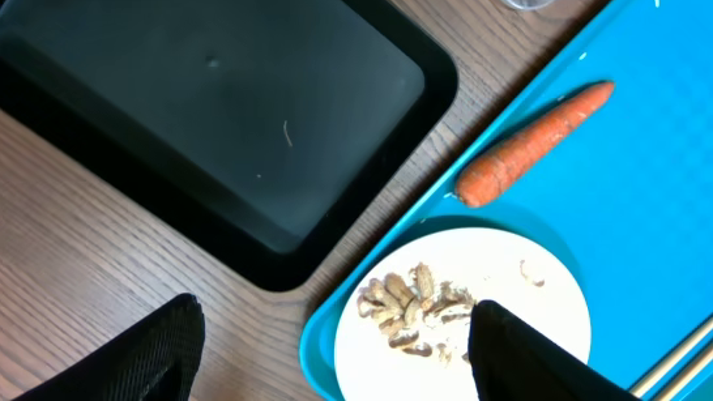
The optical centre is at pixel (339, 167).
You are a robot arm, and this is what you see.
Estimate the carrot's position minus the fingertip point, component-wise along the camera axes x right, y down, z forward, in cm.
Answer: [11.0, -3.7, 17.9]
